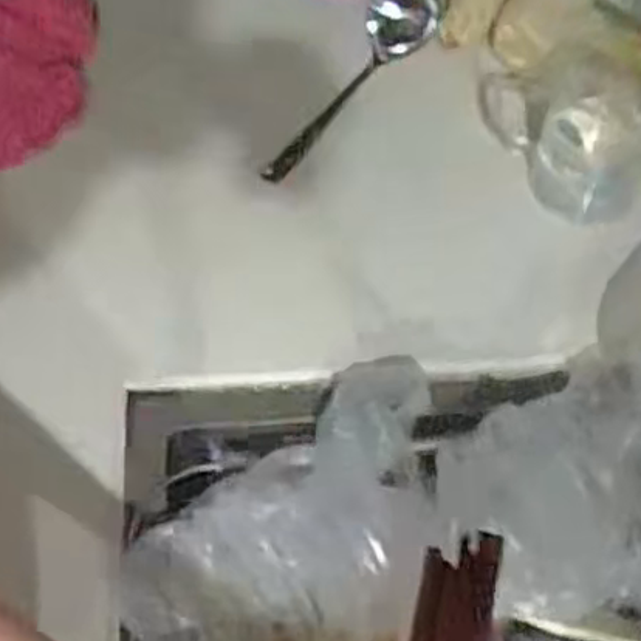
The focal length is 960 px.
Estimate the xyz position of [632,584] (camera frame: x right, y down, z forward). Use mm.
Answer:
(169, 143, 509)

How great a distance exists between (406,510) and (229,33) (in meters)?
0.41

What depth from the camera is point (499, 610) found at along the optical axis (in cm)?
49.0

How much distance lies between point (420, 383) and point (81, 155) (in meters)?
0.34

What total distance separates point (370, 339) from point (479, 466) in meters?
0.13

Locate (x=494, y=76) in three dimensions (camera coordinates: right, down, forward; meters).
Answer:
(0.126, -0.174, 0.702)

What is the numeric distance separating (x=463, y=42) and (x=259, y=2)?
0.508ft

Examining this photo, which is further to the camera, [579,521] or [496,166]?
[496,166]

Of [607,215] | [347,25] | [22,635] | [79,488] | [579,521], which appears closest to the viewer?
[22,635]

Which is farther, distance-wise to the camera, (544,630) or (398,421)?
(398,421)

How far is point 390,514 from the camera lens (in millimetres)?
545

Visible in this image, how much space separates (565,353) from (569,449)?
104mm

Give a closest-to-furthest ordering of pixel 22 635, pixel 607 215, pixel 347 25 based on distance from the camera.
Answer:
pixel 22 635, pixel 607 215, pixel 347 25

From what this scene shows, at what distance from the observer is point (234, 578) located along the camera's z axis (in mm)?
516

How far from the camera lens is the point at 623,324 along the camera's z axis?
61.7 centimetres

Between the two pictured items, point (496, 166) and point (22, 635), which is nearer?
point (22, 635)

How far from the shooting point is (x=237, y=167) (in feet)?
2.35

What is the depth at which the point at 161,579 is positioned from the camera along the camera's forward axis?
1.726ft

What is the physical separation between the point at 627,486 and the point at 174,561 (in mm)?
251

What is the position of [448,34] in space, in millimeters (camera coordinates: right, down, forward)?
(95, -209, 722)

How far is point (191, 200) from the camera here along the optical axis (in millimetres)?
738

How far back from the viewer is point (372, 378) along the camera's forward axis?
59.6cm

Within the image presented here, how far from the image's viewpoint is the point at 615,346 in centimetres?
61.7
